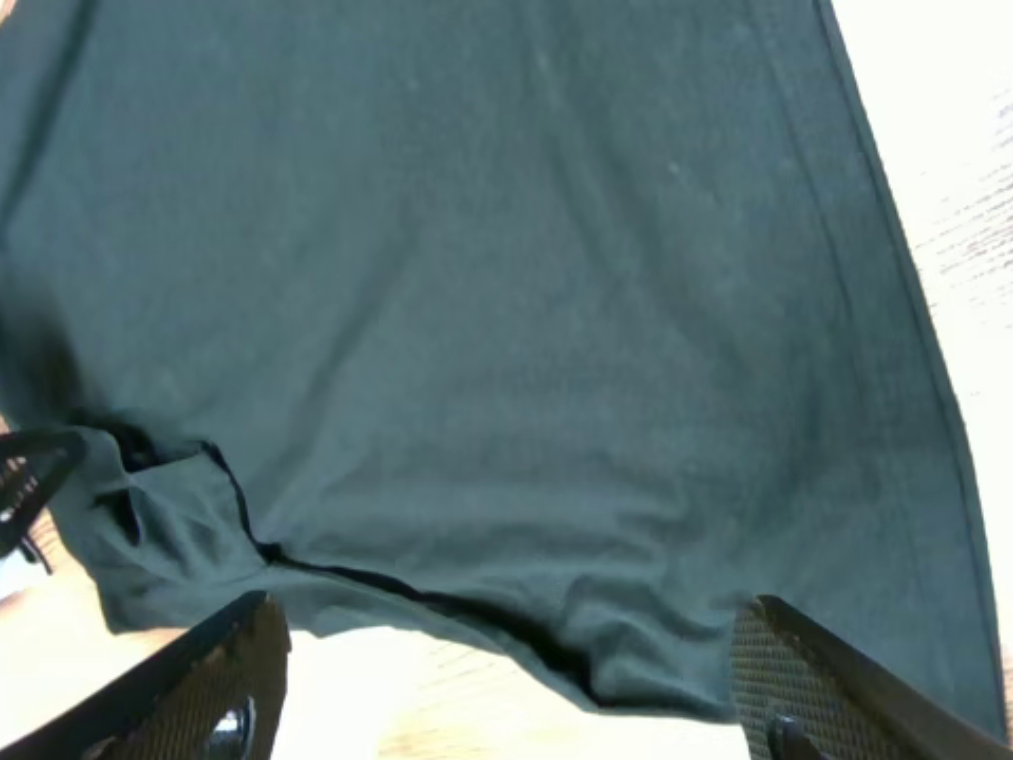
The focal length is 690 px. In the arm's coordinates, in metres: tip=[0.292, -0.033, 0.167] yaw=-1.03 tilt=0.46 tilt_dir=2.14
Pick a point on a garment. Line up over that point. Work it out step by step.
Garment: at (436, 267)
Where the gripper would land: (738, 284)
Error right in the image ≈ -0.126 m
Error up in the image ≈ -0.012 m, after correcting for the viewing angle (in raw pixels, the point is above the landing spot)
Image right, in the arm's axes = (cos(yaw), sin(yaw)) = (cos(-1.03), sin(-1.03)) = (0.515, -0.857)
Image up, in the arm's axes = (-sin(yaw), cos(yaw)) = (0.857, 0.515)
Move = error right × image right + error up × image up = -0.126 × (0.515, -0.857) + (-0.012) × (0.857, 0.515) = (-0.075, 0.102) m
Target = tip + move = (0.292, -0.033) + (-0.075, 0.102) = (0.217, 0.069) m
Distance to move = √((-0.075)² + 0.102²) = 0.127 m
Lined up already (within 0.02 m)? 0.127 ≥ 0.02, so no
